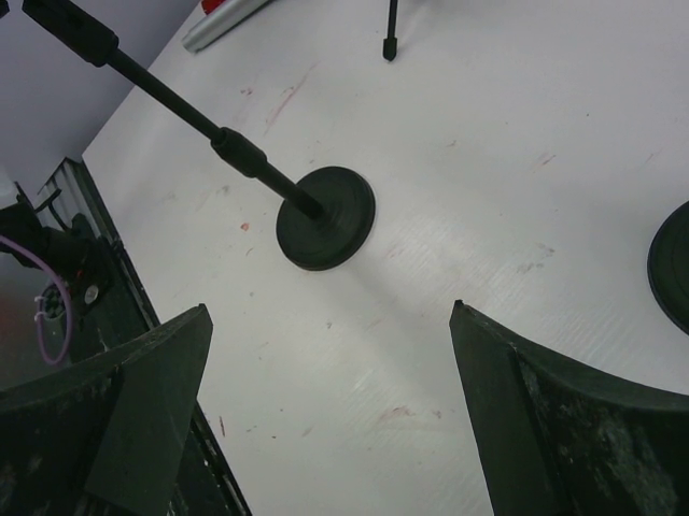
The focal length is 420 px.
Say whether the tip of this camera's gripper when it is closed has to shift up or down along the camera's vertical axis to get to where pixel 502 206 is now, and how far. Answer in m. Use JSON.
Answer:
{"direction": "up", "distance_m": 0.063}

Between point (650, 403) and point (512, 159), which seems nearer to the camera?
point (650, 403)

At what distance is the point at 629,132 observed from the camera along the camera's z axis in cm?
31.1

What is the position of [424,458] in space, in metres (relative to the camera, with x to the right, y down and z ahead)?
(0.056, 0.145, 0.307)

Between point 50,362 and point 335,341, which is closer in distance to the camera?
point 335,341

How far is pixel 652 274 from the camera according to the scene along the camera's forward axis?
0.27 meters

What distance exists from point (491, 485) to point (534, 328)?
211mm

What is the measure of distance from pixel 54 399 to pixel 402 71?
0.45 metres

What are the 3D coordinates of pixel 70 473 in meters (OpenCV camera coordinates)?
(-0.049, 0.038, 0.074)

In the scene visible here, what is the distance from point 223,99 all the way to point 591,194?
49.8 centimetres

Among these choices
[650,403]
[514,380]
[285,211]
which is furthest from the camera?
[285,211]

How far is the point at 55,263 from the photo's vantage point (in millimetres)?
594

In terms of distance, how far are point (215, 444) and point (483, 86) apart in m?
0.43

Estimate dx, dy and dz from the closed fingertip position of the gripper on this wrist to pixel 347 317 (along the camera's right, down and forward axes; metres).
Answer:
(0.006, 0.032, 0.231)

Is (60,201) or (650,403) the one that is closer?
(650,403)

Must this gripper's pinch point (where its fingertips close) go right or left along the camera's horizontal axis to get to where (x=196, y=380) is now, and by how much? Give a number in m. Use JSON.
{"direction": "left", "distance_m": 0.042}

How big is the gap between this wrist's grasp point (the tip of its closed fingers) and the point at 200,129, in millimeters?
209

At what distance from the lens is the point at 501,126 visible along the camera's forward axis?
36.6 cm

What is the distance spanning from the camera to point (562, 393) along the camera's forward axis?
74 mm

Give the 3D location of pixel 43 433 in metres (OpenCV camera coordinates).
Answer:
(-0.049, 0.028, 0.067)

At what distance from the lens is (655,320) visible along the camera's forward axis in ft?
0.87

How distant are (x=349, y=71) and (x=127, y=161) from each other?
1.368ft

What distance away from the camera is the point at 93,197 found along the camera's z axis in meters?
0.71

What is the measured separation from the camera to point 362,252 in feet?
1.30

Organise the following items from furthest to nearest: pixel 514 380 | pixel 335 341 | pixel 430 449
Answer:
pixel 335 341, pixel 430 449, pixel 514 380

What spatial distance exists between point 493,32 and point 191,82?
475 millimetres

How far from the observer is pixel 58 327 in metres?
0.62
